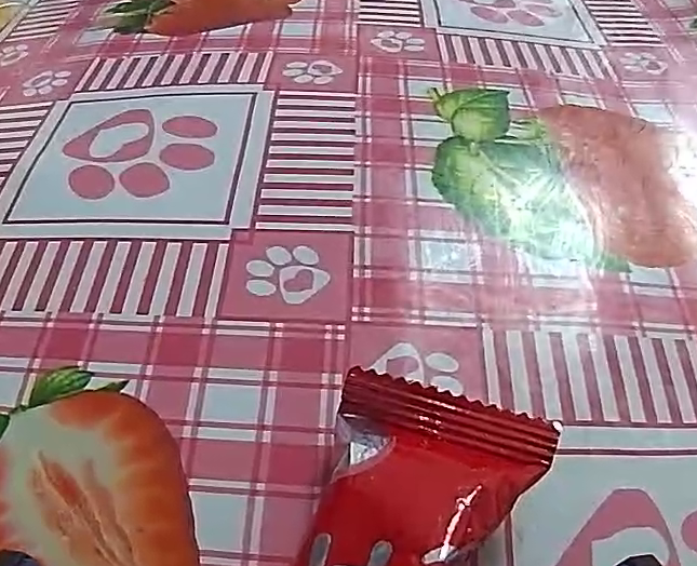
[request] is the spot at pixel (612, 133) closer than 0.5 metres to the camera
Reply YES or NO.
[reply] YES.
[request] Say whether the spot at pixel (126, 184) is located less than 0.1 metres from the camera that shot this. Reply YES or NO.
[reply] NO.
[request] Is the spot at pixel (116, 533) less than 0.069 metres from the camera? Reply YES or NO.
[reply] NO.
